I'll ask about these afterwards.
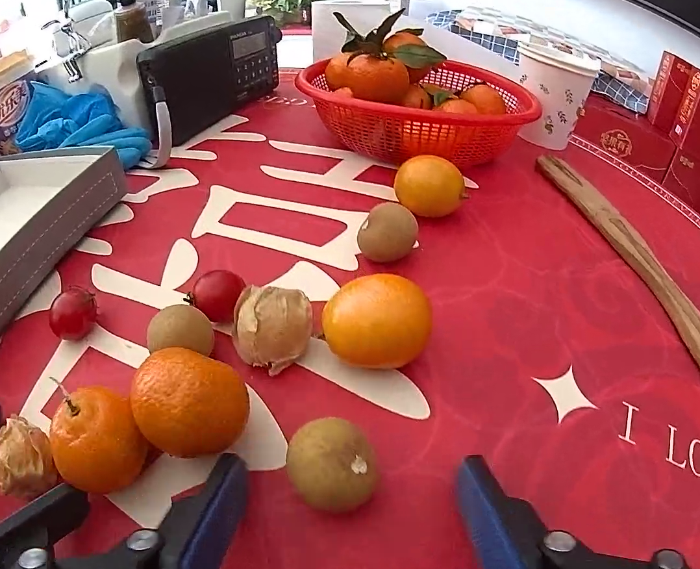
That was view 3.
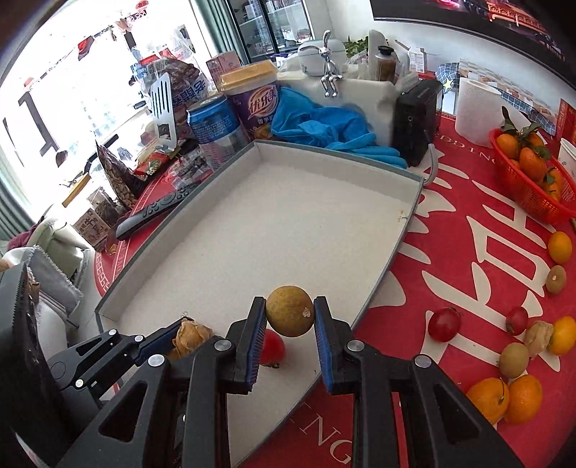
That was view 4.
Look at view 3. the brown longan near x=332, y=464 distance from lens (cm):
9.6
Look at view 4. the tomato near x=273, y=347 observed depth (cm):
12.4
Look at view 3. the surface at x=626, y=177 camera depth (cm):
28.7
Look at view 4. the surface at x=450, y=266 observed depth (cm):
14.7
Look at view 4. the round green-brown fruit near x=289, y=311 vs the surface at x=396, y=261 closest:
round green-brown fruit near x=289, y=311
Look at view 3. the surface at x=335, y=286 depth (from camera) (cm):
17.5
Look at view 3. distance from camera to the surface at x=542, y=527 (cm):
7.2
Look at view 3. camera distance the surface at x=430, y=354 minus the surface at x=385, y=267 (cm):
-3.5
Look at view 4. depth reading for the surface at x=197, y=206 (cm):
23.6
